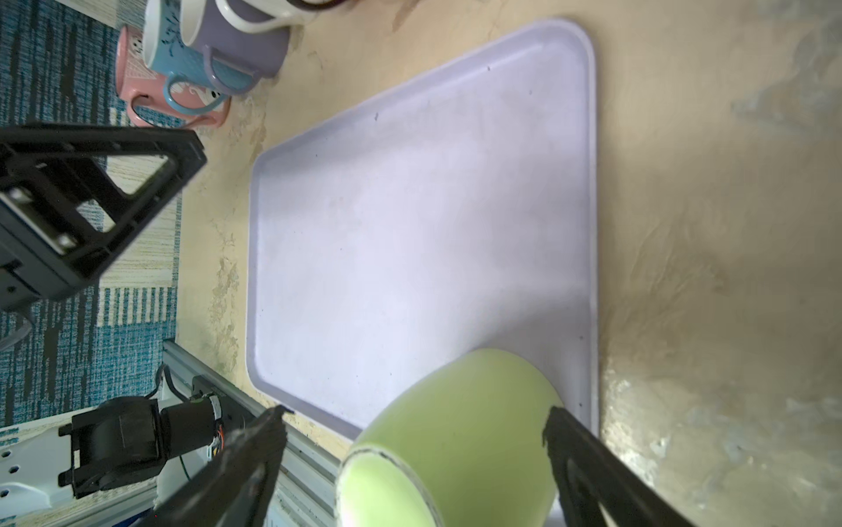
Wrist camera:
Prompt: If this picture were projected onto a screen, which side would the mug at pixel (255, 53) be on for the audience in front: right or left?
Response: Left.

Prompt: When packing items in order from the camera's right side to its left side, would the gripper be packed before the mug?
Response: Yes.

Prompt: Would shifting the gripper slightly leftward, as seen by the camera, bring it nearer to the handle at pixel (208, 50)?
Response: Yes.

